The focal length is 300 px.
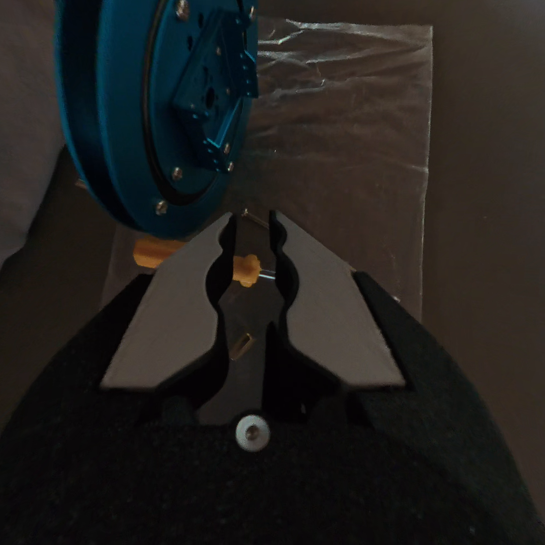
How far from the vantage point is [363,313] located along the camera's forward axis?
83 mm

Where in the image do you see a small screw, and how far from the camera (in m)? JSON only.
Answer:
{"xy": [245, 212], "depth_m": 0.170}

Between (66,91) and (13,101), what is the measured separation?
0.142 m

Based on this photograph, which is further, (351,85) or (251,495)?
(351,85)

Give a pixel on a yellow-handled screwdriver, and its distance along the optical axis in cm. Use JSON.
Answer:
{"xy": [245, 270], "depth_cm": 15.5}

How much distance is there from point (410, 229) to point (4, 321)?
0.240 metres

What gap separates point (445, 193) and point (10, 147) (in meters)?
0.253

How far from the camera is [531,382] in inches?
6.42

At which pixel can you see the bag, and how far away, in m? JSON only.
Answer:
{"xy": [342, 102], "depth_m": 0.177}

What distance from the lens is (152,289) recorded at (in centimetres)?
8.7

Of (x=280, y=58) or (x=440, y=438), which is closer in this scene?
(x=440, y=438)

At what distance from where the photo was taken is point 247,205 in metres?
0.172

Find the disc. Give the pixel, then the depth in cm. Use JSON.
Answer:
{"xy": [152, 75], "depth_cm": 7.5}

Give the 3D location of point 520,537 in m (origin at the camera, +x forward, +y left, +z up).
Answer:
(0.050, -0.036, -0.038)

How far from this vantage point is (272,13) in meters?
0.182

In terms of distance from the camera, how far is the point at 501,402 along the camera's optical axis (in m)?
0.162

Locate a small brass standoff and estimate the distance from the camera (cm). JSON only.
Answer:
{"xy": [241, 345], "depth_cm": 16.4}

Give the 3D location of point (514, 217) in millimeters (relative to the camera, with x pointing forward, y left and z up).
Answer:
(170, -134, 33)

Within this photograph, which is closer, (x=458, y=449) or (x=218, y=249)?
(x=458, y=449)

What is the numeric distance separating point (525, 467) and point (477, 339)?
2.38 inches

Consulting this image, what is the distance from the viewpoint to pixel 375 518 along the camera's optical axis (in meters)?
0.047

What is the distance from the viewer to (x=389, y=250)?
169 millimetres
